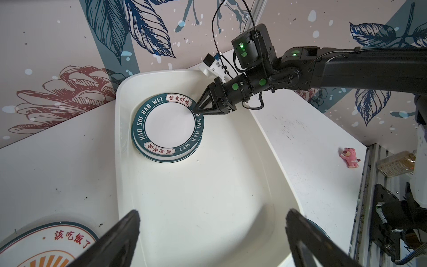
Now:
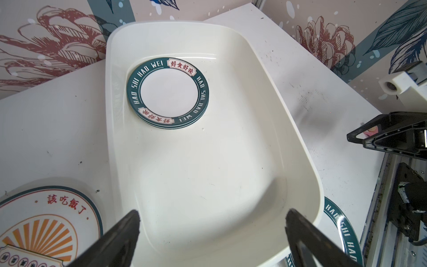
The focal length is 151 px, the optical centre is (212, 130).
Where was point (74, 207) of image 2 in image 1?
[79, 242]
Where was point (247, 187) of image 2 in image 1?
[239, 214]
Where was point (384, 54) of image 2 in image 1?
[349, 90]
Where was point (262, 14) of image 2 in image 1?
hidden
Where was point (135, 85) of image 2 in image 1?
[140, 122]
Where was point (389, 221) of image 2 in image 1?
[371, 242]
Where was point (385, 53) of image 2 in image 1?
[350, 89]
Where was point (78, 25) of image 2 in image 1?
[91, 77]
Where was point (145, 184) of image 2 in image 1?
[145, 215]
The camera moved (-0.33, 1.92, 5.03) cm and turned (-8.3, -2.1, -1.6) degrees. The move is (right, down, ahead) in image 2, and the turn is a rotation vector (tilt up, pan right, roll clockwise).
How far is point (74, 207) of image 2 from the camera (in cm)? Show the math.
Same point in image 1: (79, 242)
Lens distortion: small, but non-square pixels can throw off triangulation
Estimated depth ≈ 24.3 cm
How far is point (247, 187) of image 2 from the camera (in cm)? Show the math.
Same point in image 1: (239, 214)
Lens distortion: small, but non-square pixels can throw off triangulation
Estimated depth ≈ 32.1 cm
